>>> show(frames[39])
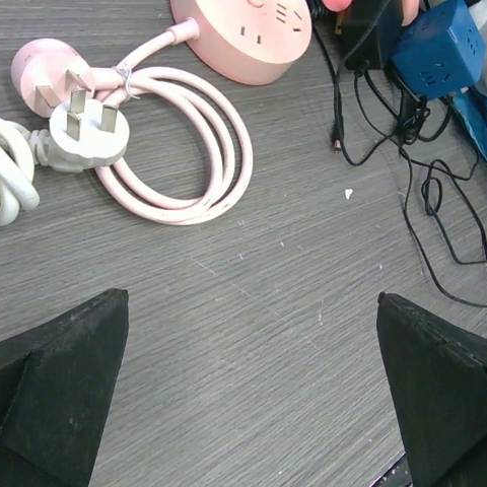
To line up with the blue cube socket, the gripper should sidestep right.
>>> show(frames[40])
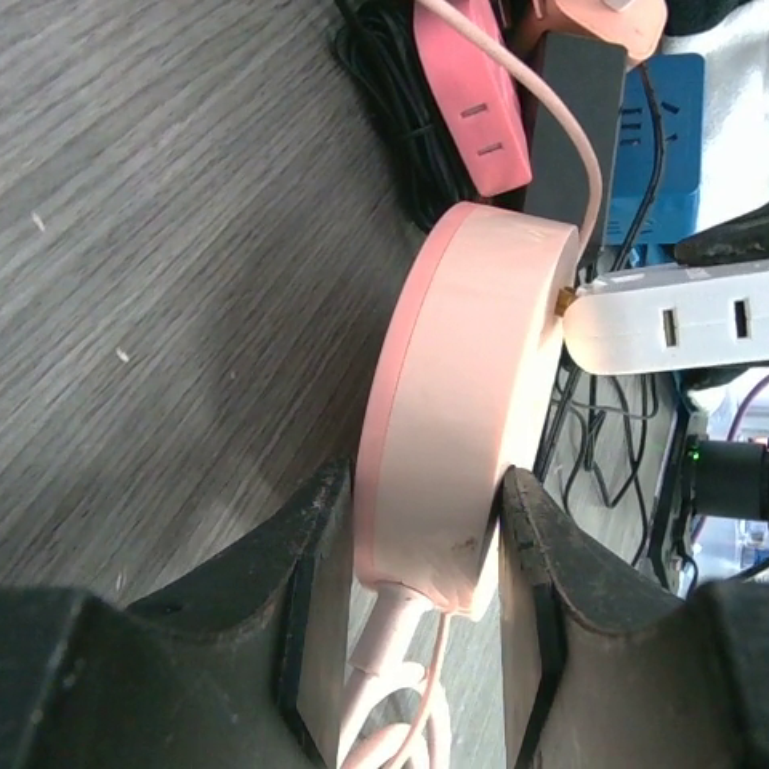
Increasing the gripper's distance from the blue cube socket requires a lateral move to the left.
